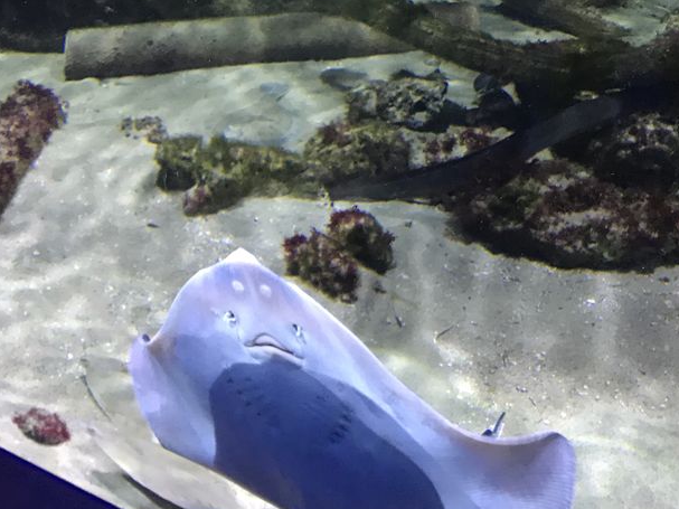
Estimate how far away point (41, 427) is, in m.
2.35
